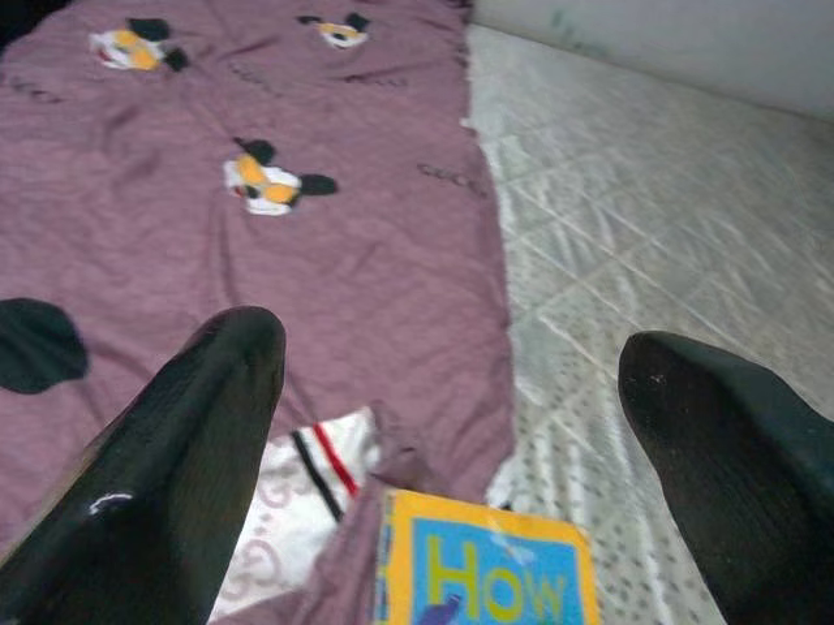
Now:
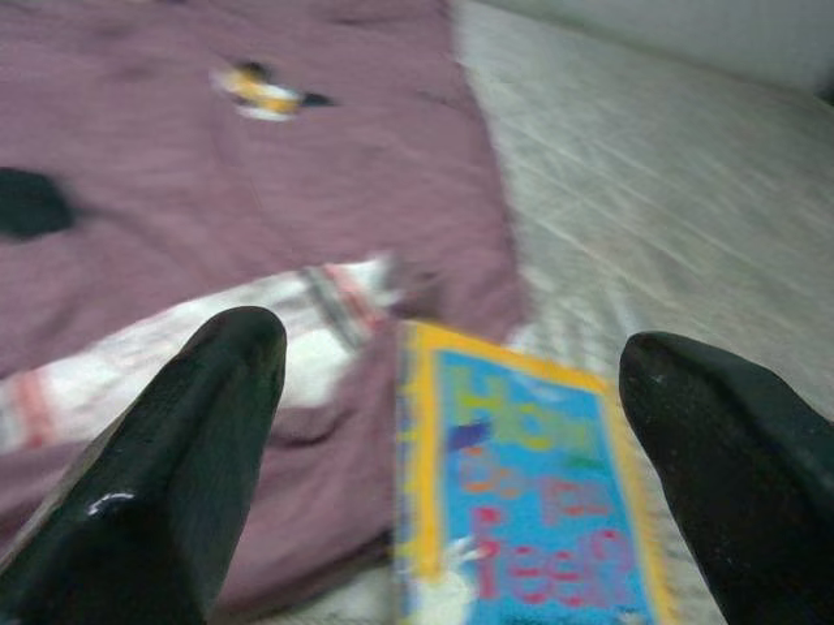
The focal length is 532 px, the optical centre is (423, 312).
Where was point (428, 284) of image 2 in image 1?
[410, 454]
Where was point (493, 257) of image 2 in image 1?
[484, 384]
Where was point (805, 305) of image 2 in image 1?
hidden
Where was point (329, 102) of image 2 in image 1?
[330, 187]
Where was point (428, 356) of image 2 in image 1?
[404, 528]
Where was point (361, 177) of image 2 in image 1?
[358, 284]
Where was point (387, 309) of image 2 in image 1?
[371, 474]
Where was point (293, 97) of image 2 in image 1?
[295, 182]
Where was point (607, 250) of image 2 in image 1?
[603, 348]
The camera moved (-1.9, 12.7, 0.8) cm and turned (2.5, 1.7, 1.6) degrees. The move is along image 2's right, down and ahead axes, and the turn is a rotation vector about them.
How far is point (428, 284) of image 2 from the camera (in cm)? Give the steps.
In image 1: (410, 454)
Lens distortion: small
Without the rotation = (410, 454) rotated by (-2.5, -1.7, -1.6) degrees = (398, 480)
Shift in y = 480 - 284 = 196 px
Pixels from centre = 480 - 312 = 168 px
Depth = (focal length * move down - pixels from centre * move ahead) / shift = (532 * 12.7 - 168 * 0.8) / 196 = (6756.4 - 134.4) / 196 = 6622 / 196 = 33.8 cm
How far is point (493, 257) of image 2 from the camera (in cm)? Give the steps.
In image 1: (484, 384)
Lens distortion: small
Without the rotation = (484, 384) rotated by (-2.5, -1.7, -1.6) degrees = (471, 406)
Shift in y = 406 - 257 = 149 px
Pixels from centre = 406 - 312 = 94 px
Depth = (focal length * move down - pixels from centre * move ahead) / shift = (532 * 12.7 - 94 * 0.8) / 149 = (6756.4 - 75.2) / 149 = 6681.2 / 149 = 44.8 cm
